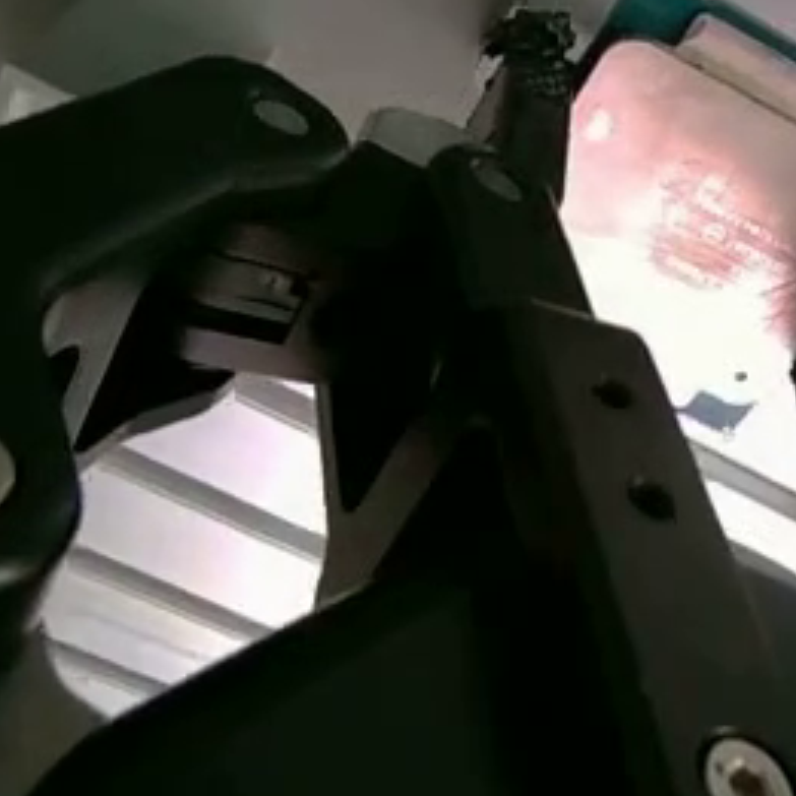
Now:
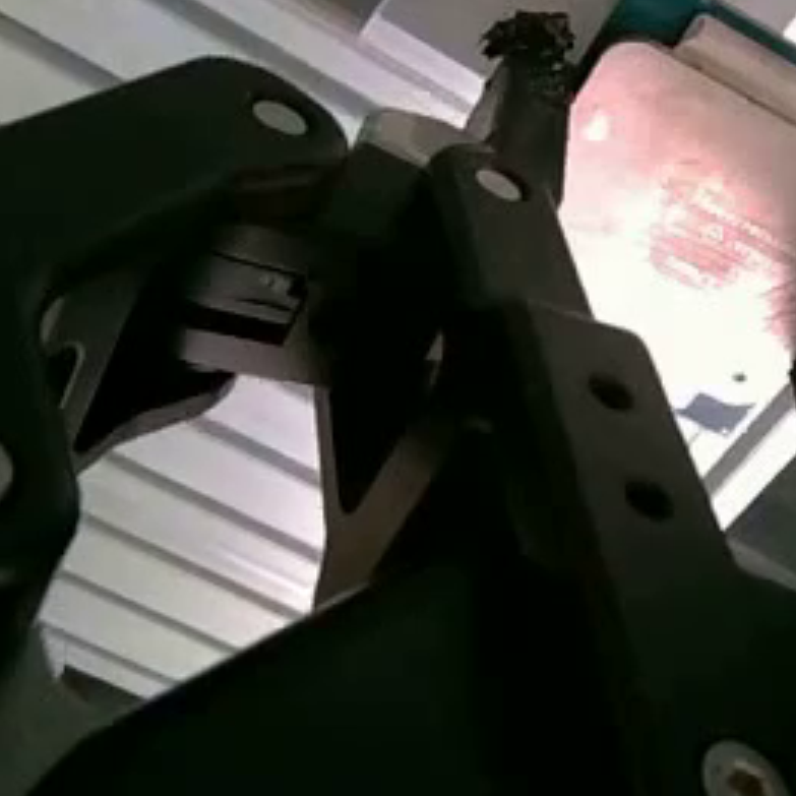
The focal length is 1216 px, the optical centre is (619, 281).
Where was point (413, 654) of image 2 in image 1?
on the gripper
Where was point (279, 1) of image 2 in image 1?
hidden
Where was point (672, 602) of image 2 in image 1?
on the gripper
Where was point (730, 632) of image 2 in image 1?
on the gripper
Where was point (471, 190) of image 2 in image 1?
on the gripper
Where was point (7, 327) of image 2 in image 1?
on the gripper
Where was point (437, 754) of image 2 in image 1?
on the gripper
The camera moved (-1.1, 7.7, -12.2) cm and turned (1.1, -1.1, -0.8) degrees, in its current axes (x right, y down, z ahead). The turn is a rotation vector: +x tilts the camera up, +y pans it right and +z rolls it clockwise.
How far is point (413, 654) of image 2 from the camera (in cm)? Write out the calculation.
Same point in image 1: it moves with the camera, so can't triangulate
Estimated depth ≈ 7.0 cm
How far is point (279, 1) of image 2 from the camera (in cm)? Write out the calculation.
Same point in image 1: hidden, so can't triangulate
Estimated depth ≈ 38.4 cm
